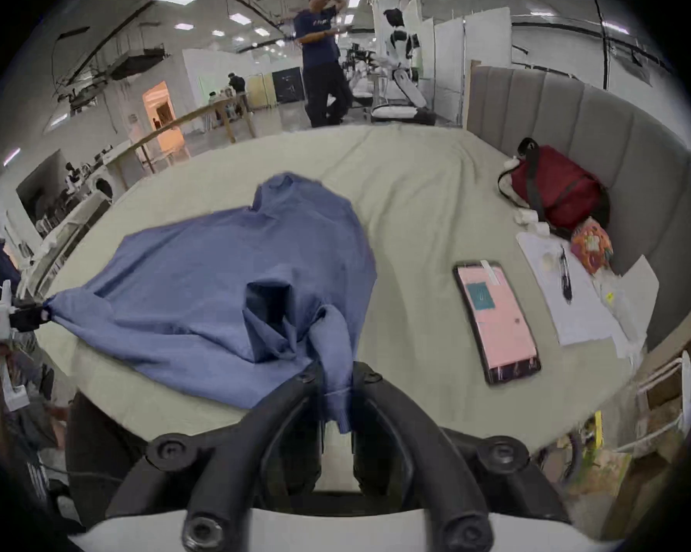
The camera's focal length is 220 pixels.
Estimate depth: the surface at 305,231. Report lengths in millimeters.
313
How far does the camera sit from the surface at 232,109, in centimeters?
460.2
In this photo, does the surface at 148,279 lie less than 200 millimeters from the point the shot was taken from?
no
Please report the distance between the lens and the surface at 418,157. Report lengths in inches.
21.0
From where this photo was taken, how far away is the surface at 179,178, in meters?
0.682
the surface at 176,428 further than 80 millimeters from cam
yes
